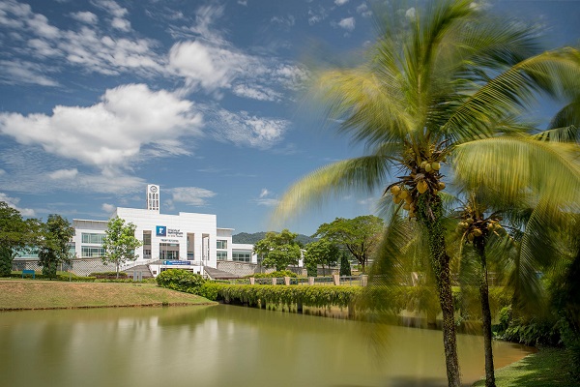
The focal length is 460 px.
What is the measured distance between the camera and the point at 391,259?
7188 mm

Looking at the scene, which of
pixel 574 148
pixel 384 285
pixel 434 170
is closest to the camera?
pixel 574 148

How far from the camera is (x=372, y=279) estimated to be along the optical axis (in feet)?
23.8

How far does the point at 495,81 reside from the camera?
19.0 ft

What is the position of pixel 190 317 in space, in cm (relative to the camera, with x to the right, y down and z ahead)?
(-548, 687, 2530)

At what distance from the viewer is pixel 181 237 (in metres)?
55.6

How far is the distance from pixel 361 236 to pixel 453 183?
30.7 meters

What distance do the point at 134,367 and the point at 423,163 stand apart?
10.0 m

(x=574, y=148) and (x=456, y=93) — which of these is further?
(x=456, y=93)

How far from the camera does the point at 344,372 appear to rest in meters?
11.3

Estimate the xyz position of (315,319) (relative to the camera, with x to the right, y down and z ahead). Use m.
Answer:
(1.33, 6.57, 23.84)

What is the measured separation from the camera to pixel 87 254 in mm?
52719

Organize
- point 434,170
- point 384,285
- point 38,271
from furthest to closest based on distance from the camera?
point 38,271, point 384,285, point 434,170

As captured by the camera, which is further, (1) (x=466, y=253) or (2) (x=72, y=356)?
(2) (x=72, y=356)

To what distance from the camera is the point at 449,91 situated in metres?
6.22

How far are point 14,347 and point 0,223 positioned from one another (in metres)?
23.2

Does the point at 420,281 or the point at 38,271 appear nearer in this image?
the point at 420,281

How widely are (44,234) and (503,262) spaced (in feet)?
119

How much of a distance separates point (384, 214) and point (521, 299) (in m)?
2.51

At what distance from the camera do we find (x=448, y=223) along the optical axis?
7.85 meters

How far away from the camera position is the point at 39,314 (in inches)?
1006

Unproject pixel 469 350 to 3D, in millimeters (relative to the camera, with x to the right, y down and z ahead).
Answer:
(5605, 4910, 14305)

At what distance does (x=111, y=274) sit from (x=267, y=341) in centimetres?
3383
